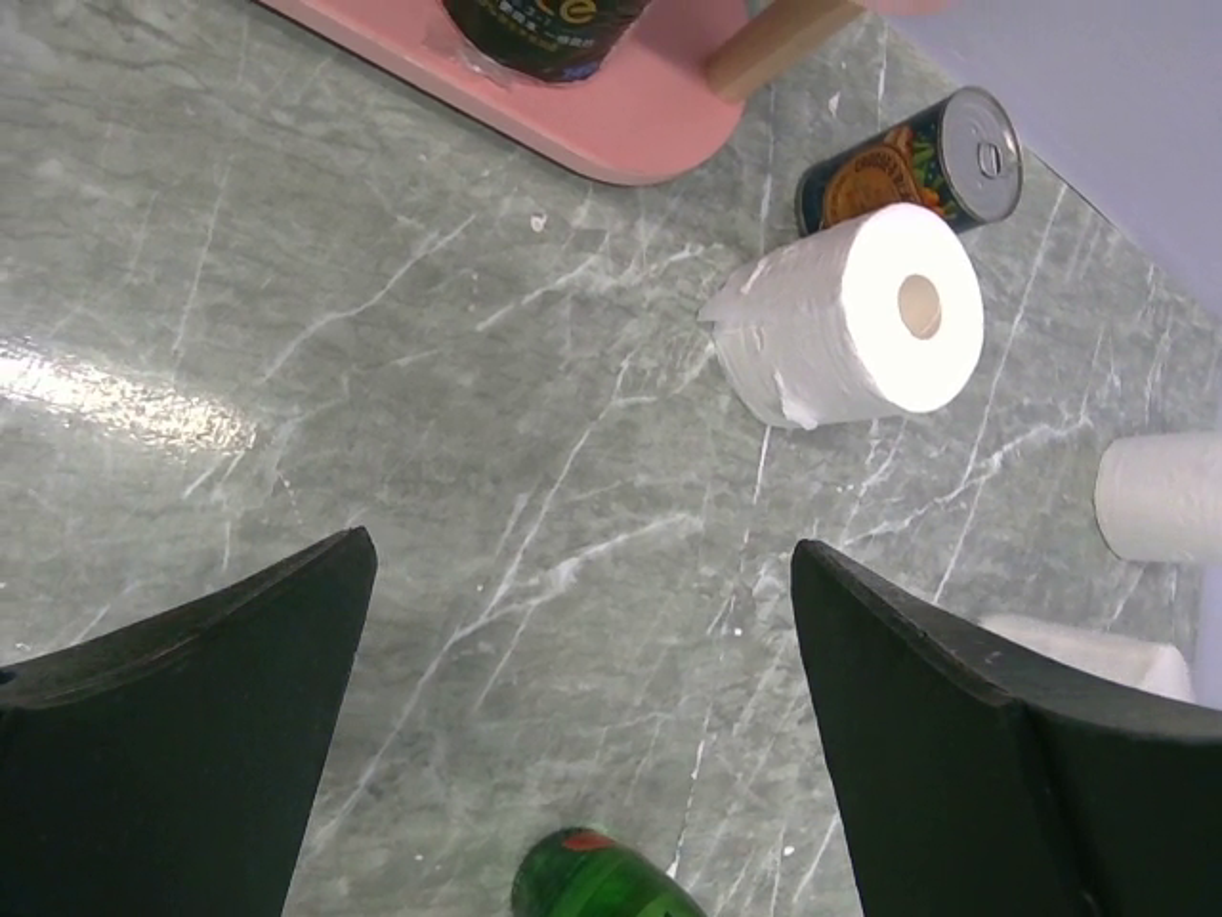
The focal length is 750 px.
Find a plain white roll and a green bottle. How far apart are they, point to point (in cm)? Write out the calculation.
Plain white roll: at (1159, 482), depth ≈ 61.4 cm
Green bottle: at (575, 874), depth ≈ 33.7 cm
Offset across the image ≈ 50.3 cm
Depth offset = 61.4 - 33.7 = 27.7 cm
Total distance = √(offset across the image² + depth offset²) = √(50.3² + 27.7²) = 57.4 cm
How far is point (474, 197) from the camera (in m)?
0.37
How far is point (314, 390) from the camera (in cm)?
33.0
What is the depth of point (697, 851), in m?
0.42
